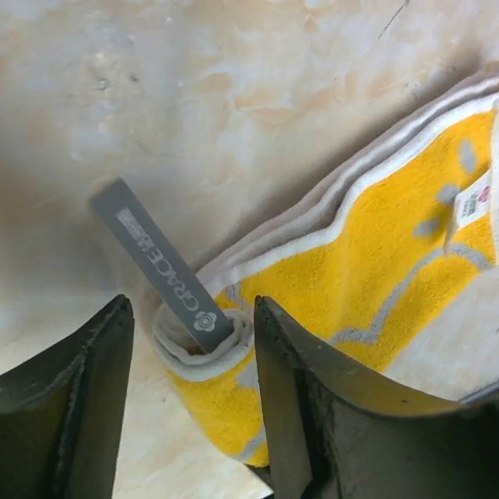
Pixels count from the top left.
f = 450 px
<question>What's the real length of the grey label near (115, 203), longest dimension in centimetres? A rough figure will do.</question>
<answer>6</answer>
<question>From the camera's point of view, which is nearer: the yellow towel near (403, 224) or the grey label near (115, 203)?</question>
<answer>grey label</answer>
